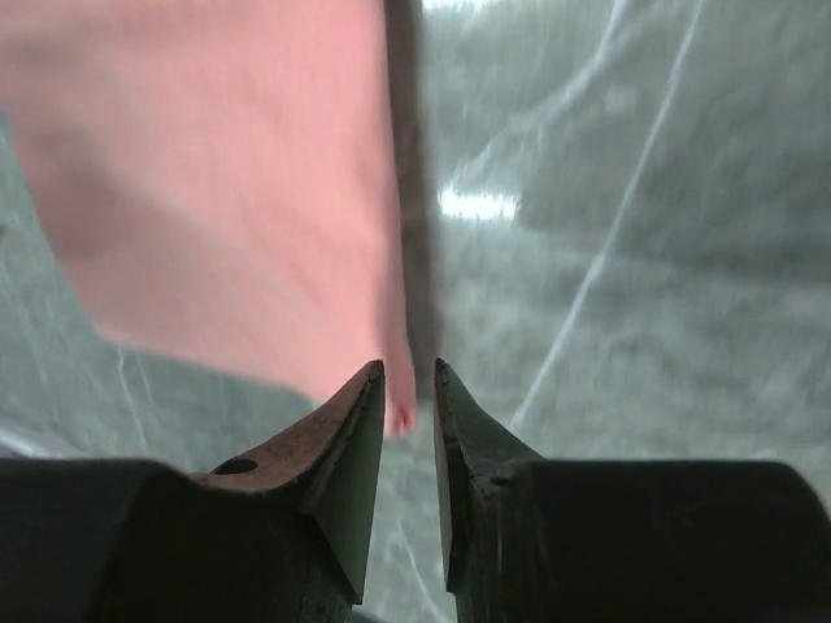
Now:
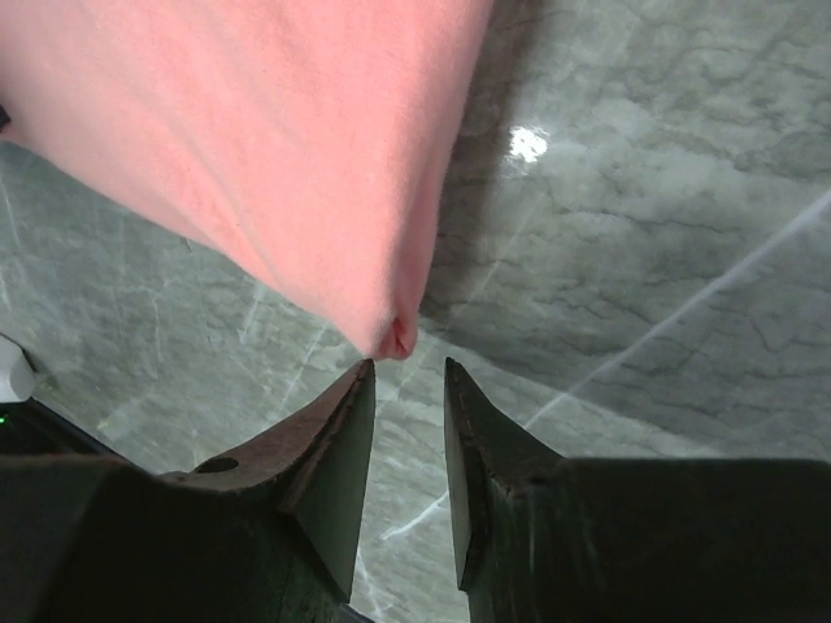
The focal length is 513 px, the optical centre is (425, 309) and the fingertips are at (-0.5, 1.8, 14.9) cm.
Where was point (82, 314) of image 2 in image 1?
[198, 444]
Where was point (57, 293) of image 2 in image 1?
[180, 433]
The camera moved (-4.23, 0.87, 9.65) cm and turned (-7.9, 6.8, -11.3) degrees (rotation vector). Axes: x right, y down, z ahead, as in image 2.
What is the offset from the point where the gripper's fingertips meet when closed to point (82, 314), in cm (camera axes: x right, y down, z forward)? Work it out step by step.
In image 1: (198, 444)
Lens distortion: small, but there's too little parallax to triangulate reliably
Estimated depth ≈ 28.5 cm
Right of the camera ≈ -19.4 cm
Down from the camera ≈ 0.3 cm
Offset = (right, down, depth) - fingertips = (-19.4, 0.3, 28.5) - (-0.5, 1.8, 14.9) = (-18.9, -1.5, 13.6) cm
Would the fingertips close on that exact spot? no
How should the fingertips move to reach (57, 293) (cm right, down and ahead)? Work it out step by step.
In image 1: (180, 433)
Lens distortion: small
With the camera's turn undone = (180, 433) rotated by (7.9, -6.8, 11.3) degrees = (92, 308)
Shift in x = 92 - 57 = 35 px
Pixels from centre = 92 - 425 = -333 px
Depth = (focal length * move right - pixels from centre * move ahead) / shift = (513 * (-4.23) - (-333) * 9.65) / 35 = (-2169.99 - (-3213.45)) / 35 = 1043.46 / 35 = 29.8 cm
Right of the camera ≈ -21.7 cm
Down from the camera ≈ -0.9 cm
Offset = (right, down, depth) - fingertips = (-21.7, -0.9, 29.8) - (-0.5, 1.8, 14.9) = (-21.2, -2.7, 14.9) cm
Would the fingertips close on that exact spot? no
